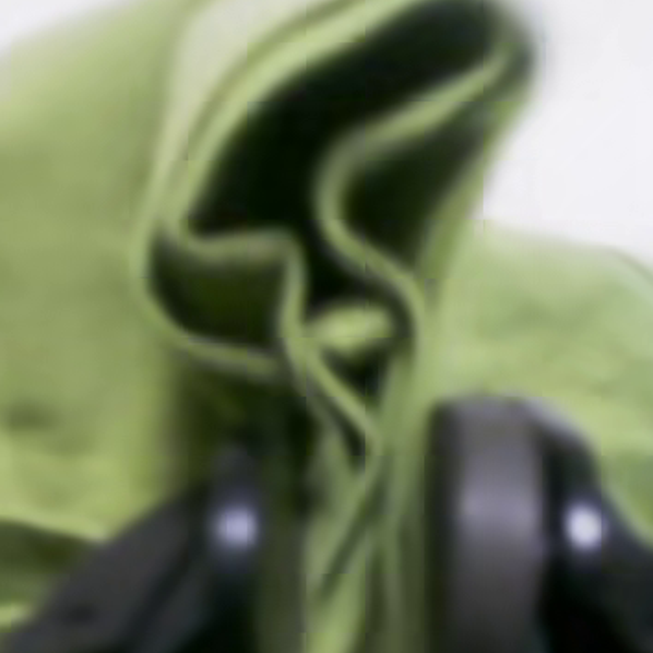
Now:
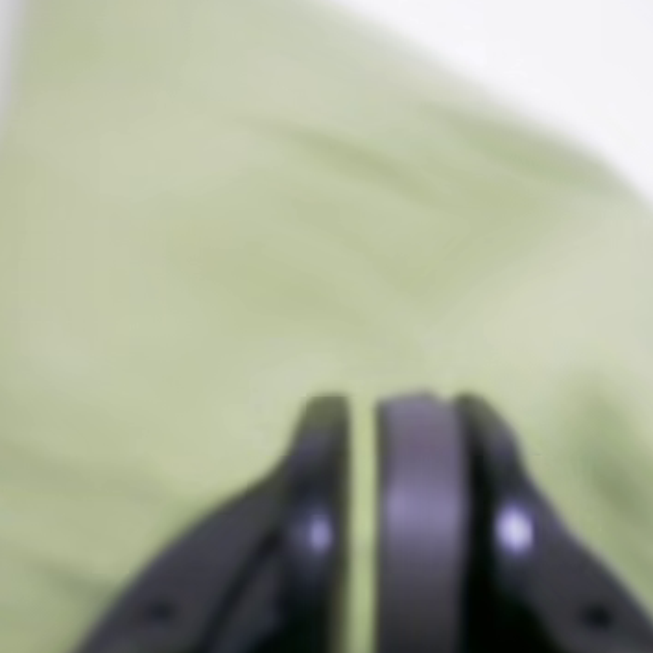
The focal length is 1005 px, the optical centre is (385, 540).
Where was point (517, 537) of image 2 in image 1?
on the gripper
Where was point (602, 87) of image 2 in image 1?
out of view
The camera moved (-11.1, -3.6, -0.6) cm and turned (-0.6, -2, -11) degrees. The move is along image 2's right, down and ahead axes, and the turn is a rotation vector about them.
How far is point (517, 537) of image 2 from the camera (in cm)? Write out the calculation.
In image 1: it moves with the camera, so can't triangulate
Depth ≈ 9.6 cm
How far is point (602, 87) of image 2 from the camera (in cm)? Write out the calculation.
In image 1: out of view, so can't triangulate
Depth ≈ 19.9 cm
